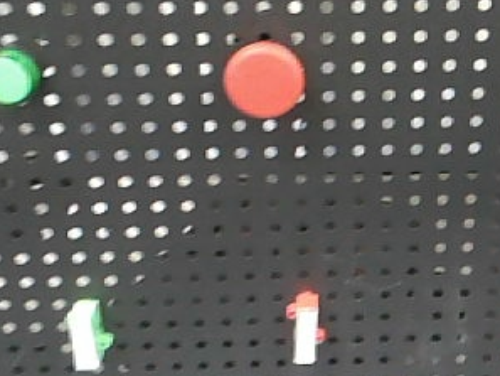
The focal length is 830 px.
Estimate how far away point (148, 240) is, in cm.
46.5
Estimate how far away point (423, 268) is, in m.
0.48
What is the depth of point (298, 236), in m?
0.47
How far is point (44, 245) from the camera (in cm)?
46.8
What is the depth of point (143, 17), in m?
0.41
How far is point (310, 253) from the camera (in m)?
0.48
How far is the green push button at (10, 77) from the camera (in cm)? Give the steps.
Edges: (10, 49), (10, 105)
Physical size ≈ 2.8 cm
Size in the image = 105 - 49 = 56 px
Depth = focal length × physical size / size in the image = 830 × 2.8 / 56 = 41.5 cm
